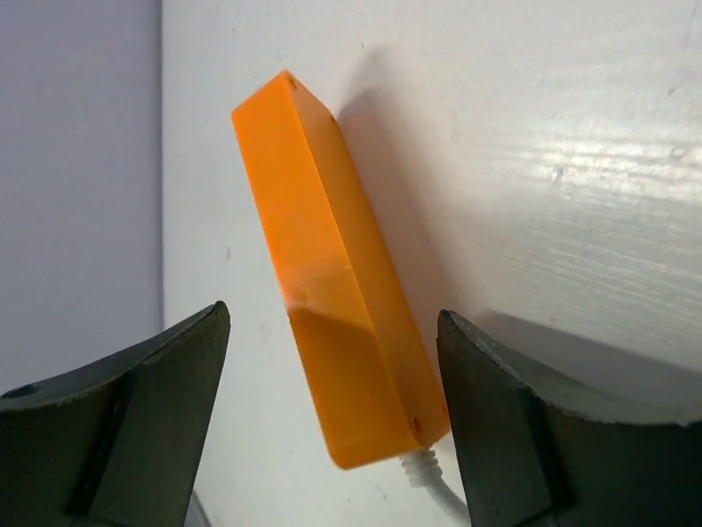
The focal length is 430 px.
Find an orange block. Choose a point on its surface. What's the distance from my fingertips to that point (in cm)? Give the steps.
Where the fingertips would meet: at (332, 317), depth ≈ 14.9 cm
Orange block: at (374, 384), depth ≈ 14.7 cm
Ahead = object depth − fingertip depth = 14.7 − 14.9 = -0.2 cm
Right of the fingertips ≈ 1.4 cm
Down from the fingertips ≈ 2.3 cm
Distance = √(ahead² + right² + down²) = √((-0.2)² + 1.4² + 2.3²) = 2.7 cm
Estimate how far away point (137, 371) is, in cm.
8.8
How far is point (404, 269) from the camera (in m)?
0.19
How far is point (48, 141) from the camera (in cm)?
45.1
